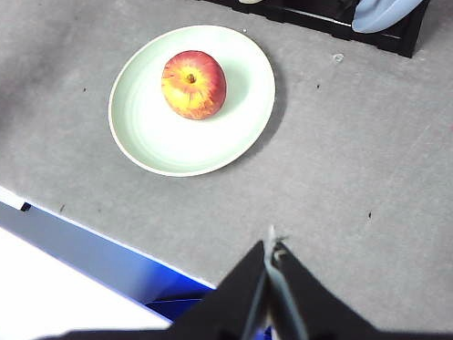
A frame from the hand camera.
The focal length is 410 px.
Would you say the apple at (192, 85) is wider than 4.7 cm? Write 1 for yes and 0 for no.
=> 1
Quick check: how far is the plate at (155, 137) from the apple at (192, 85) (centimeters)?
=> 8.8 cm.
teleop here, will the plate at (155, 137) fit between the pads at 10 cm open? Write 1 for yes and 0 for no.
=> 0
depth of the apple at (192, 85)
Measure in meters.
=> 0.436 m.
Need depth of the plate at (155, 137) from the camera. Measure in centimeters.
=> 48.4 cm.
